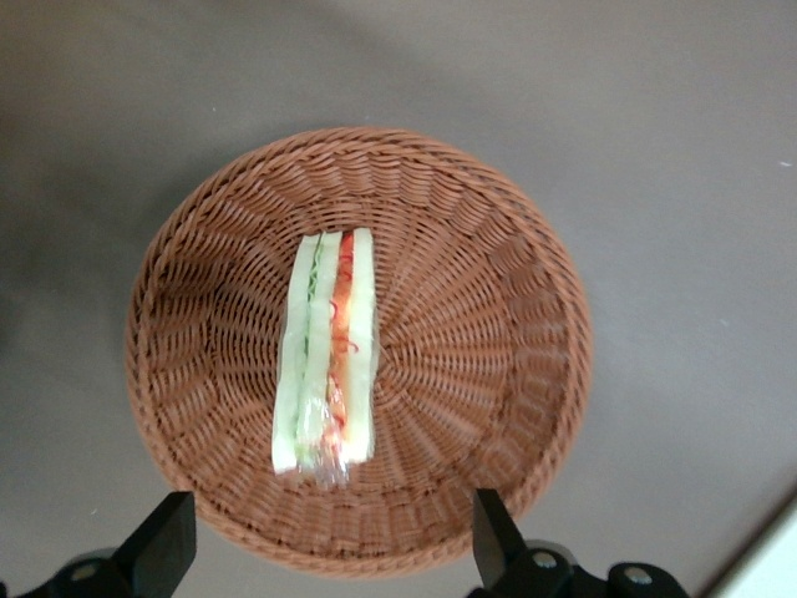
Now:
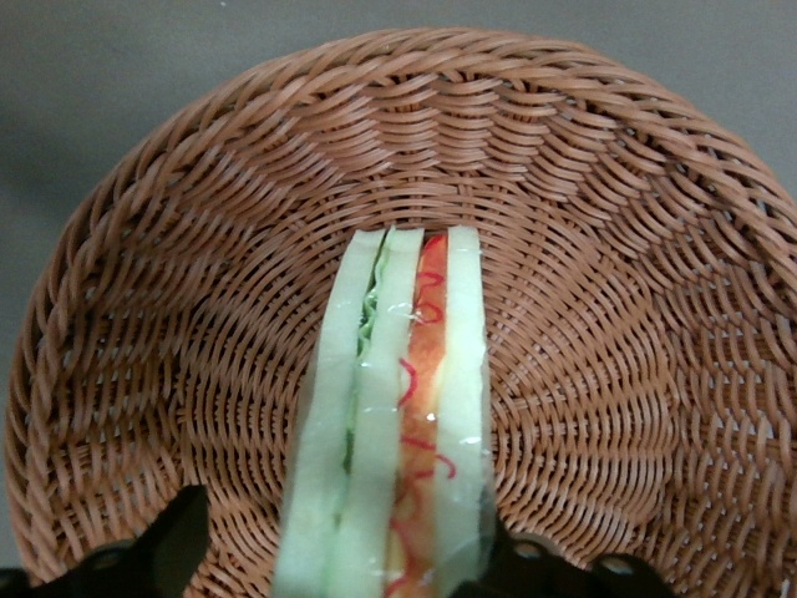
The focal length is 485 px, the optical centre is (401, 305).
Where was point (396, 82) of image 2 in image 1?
[312, 158]
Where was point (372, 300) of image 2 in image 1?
[314, 273]
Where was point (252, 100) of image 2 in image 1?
[238, 175]
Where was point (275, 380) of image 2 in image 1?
[268, 328]
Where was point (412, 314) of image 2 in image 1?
[336, 278]
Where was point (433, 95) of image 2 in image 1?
[334, 160]
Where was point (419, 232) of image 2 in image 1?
[339, 233]
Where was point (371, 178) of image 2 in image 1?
[311, 204]
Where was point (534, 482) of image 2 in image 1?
[426, 374]
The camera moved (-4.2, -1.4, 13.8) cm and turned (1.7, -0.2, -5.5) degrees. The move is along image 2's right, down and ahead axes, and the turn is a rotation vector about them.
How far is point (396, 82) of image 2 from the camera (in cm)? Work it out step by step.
In image 1: (312, 158)
Lens distortion: small
Without the rotation = (312, 158) rotated by (-1.7, 0.2, 5.5) degrees = (328, 166)
Disparity in y = 166 − 82 = 84 px
Pixels from centre = 166 − 305 = -139 px
Depth = (focal length × move down − pixels from centre × move ahead) / disparity = (485 × (-1.4) − (-139) × 13.8) / 84 = (-679 − (-1918.2)) / 84 = 1239.2 / 84 = 14.8 cm
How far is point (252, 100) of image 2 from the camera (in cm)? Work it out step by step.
In image 1: (238, 175)
Lens distortion: small
Without the rotation = (238, 175) rotated by (-1.7, 0.2, 5.5) degrees = (254, 176)
Disparity in y = 176 − 100 = 76 px
Pixels from centre = 176 − 305 = -129 px
Depth = (focal length × move down − pixels from centre × move ahead) / disparity = (485 × (-1.4) − (-129) × 13.8) / 76 = (-679 − (-1780.2)) / 76 = 1101.2 / 76 = 14.5 cm
